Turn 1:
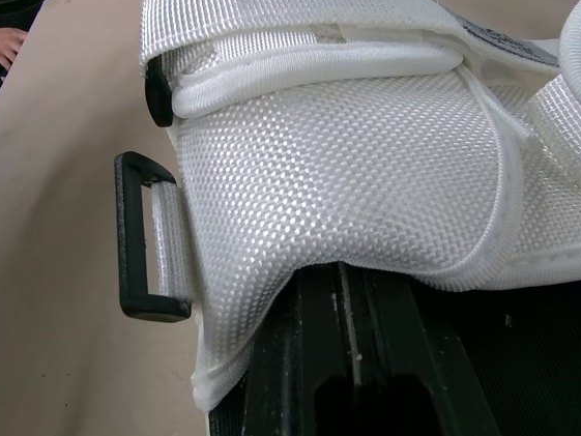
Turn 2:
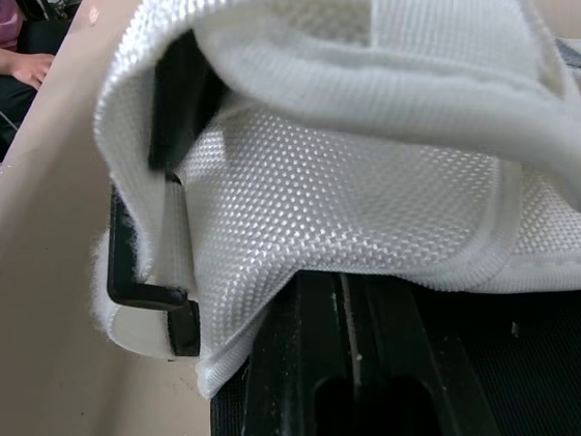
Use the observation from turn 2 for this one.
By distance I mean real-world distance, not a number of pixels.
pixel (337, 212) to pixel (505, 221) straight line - 3.1 cm
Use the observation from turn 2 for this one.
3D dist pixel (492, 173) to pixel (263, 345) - 4.8 cm
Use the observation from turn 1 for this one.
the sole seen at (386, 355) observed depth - 5.6 cm
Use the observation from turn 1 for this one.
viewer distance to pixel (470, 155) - 7.5 cm
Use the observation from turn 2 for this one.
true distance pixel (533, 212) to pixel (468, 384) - 3.6 cm
